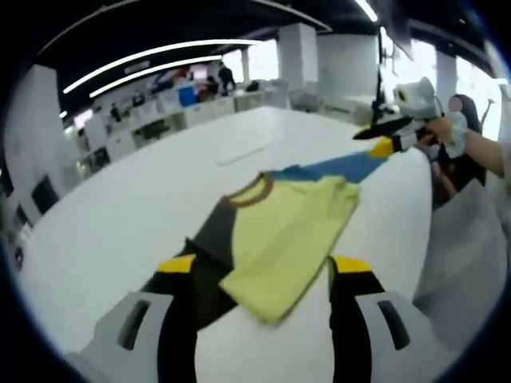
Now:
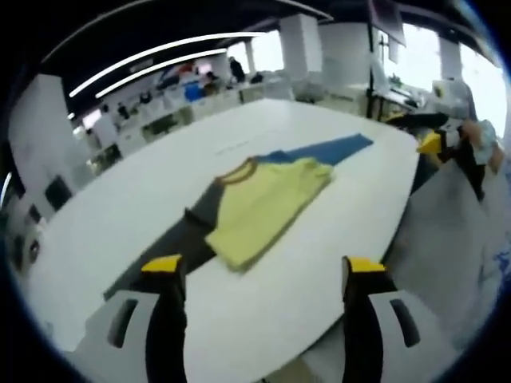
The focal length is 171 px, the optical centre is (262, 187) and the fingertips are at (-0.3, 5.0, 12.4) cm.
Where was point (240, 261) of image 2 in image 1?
[270, 312]
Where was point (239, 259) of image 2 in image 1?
[269, 310]
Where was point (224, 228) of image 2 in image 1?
[244, 270]
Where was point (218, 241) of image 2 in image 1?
[238, 287]
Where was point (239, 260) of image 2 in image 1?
[269, 311]
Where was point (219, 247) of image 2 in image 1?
[241, 296]
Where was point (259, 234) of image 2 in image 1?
[292, 275]
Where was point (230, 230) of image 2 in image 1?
[253, 273]
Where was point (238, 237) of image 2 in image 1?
[265, 281]
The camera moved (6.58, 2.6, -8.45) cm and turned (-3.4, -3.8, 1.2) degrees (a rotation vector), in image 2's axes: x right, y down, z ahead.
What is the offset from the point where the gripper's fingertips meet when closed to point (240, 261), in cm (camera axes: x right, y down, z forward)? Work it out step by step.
Match in image 1: (270, 312)
Lens distortion: too large to triangulate
Estimated depth ≈ 26.1 cm
Right of the camera ≈ -3.6 cm
Down from the camera ≈ 12.2 cm
Offset = (right, down, depth) - fingertips = (-3.6, 12.2, 26.1) - (-0.3, 5.0, 12.4) = (-3.3, 7.2, 13.7) cm
Between the fingers? no
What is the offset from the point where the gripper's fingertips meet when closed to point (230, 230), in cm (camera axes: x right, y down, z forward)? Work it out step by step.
Match in image 1: (253, 273)
Lens distortion: small
Without the rotation = (253, 273) rotated by (3.4, 3.8, -1.2) degrees = (266, 261)
Parallax in x = 266 - 230 = 36 px
Pixels from centre = 266 - 262 = 4 px
Depth = (focal length * move right - pixels from centre * move ahead) / parallax = (171 * 6.58 - 4 * (-8.45)) / 36 = (1125.18 - (-33.8)) / 36 = 1158.98 / 36 = 32.2 cm
Right of the camera ≈ -6.3 cm
Down from the camera ≈ 8.5 cm
Offset = (right, down, depth) - fingertips = (-6.3, 8.5, 32.2) - (-0.3, 5.0, 12.4) = (-6.0, 3.5, 19.8) cm
Between the fingers? no
